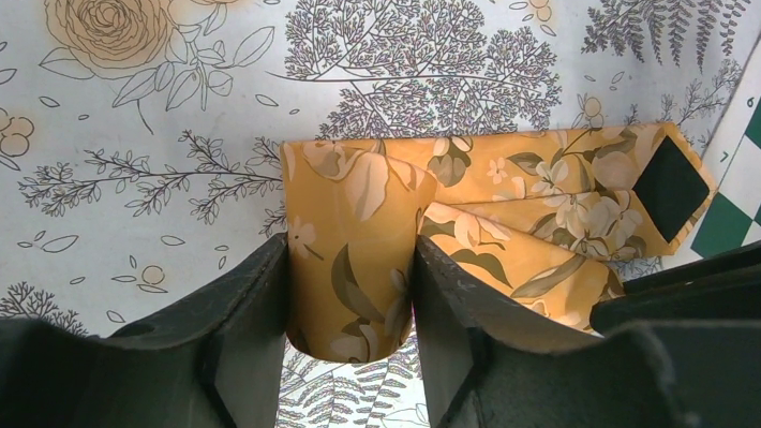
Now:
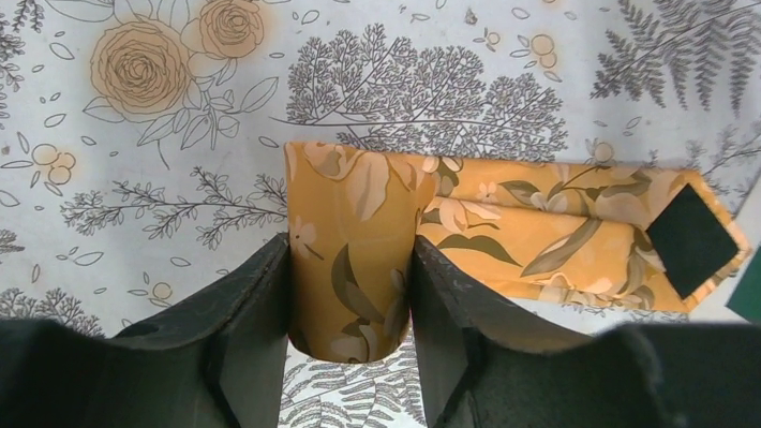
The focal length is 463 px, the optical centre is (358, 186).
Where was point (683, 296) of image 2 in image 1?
[668, 240]
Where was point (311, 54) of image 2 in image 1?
[309, 1]
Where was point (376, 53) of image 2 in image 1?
[378, 1]
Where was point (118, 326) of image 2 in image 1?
[104, 321]
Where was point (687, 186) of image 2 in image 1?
[666, 138]
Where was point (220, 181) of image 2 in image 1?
[214, 146]
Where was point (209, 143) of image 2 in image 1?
[199, 102]
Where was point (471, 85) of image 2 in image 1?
[472, 38]
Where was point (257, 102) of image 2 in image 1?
[252, 55]
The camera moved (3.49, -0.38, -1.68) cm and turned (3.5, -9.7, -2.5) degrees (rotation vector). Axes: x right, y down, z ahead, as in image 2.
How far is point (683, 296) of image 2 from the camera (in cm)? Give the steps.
Match in image 1: (668, 240)
Lens distortion: small
With the camera's turn undone = (668, 240) rotated by (-3.5, 9.7, 2.5) degrees = (798, 297)
Disparity in x = 798 - 683 = 115 px
Pixels from centre = 798 - 358 = 440 px
Depth = (focal length × move right - pixels from centre × move ahead) / disparity = (463 × 3.49 - 440 × (-1.68)) / 115 = (1615.87 - (-739.2)) / 115 = 2355.07 / 115 = 20.5 cm
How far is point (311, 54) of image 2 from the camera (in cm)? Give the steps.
Match in image 1: (309, 1)
Lens distortion: small
With the camera's turn undone = (309, 1) rotated by (-3.5, 9.7, 2.5) degrees = (395, 33)
Disparity in x = 395 - 311 = 84 px
Pixels from centre = 395 - 358 = 37 px
Depth = (focal length × move right - pixels from centre × move ahead) / disparity = (463 × 3.49 - 37 × (-1.68)) / 84 = (1615.87 - (-62.16)) / 84 = 1678.03 / 84 = 20.0 cm
